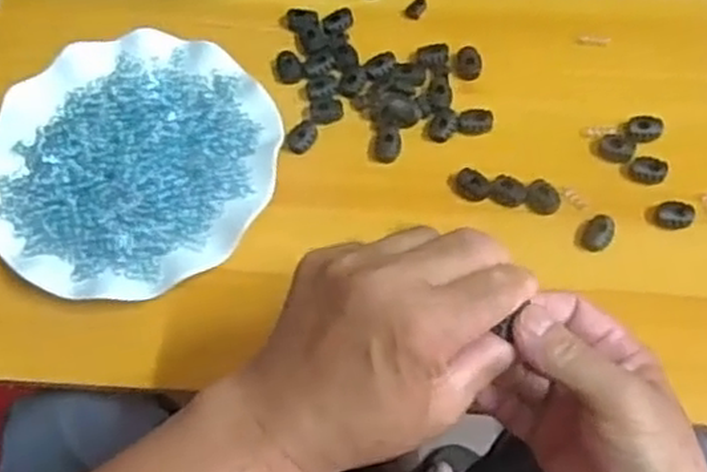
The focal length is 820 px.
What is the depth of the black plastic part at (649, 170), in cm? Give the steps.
Endpoints: (625, 170), (668, 170)
True size ~ 2.7 cm
Apparent size = 668 - 625 = 43 px
Distance = focal length * true size / apparent size = 820 * 2.7 / 43 = 51.5 cm
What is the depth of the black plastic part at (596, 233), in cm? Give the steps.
Endpoints: (578, 233), (614, 233)
True size ~ 2.2 cm
Apparent size = 614 - 578 = 36 px
Distance = focal length * true size / apparent size = 820 * 2.2 / 36 = 50.1 cm
